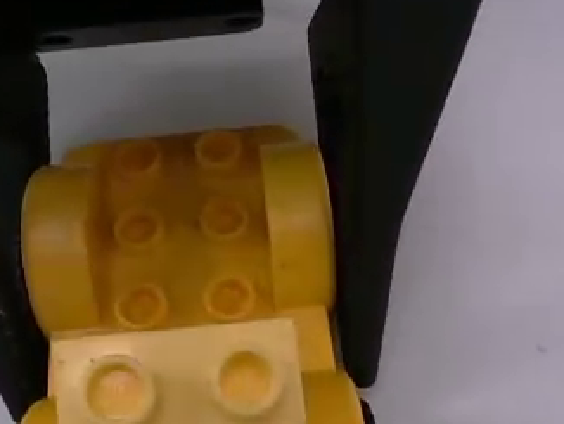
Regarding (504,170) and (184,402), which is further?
(504,170)

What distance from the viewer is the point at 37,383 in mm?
121

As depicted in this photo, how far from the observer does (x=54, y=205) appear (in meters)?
0.12

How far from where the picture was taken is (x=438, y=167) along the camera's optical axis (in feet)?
0.54

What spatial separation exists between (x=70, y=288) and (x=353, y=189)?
52mm

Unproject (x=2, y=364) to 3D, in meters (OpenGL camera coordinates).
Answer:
(-0.050, -0.027, -0.117)

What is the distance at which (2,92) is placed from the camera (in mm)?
124

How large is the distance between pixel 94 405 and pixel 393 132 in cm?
5.9

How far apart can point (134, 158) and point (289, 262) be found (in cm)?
3.8

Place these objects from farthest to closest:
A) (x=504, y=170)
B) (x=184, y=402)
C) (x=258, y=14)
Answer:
1. (x=504, y=170)
2. (x=258, y=14)
3. (x=184, y=402)

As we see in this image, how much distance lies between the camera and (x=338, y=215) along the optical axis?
4.63 inches

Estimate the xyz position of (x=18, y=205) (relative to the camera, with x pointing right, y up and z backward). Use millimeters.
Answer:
(-48, 1, -122)

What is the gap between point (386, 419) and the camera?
132 millimetres

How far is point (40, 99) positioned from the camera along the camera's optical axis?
0.14m

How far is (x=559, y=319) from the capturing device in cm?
14.4

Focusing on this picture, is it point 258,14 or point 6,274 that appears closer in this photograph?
point 6,274

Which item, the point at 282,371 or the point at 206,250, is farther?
the point at 206,250

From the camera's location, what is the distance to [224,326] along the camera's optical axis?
0.304 feet

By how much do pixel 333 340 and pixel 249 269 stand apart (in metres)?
0.02

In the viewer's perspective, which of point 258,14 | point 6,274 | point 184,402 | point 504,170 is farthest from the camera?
point 504,170

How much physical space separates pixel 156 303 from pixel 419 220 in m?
0.07

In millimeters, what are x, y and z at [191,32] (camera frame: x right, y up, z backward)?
(-19, 37, -146)

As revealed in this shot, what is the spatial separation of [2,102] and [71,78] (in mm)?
60
